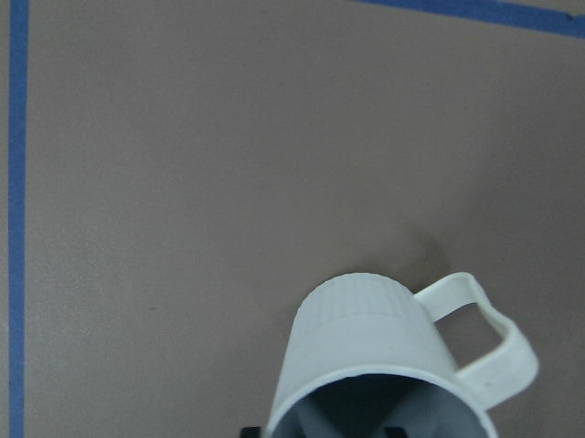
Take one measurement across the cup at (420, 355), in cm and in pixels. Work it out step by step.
Physical span ≈ 10.6 cm
Opposite edges: (285, 355), (535, 355)
Span in the image = 535 - 285 = 250 px
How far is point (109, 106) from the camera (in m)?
0.234
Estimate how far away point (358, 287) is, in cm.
21.3
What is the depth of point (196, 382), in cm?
26.8
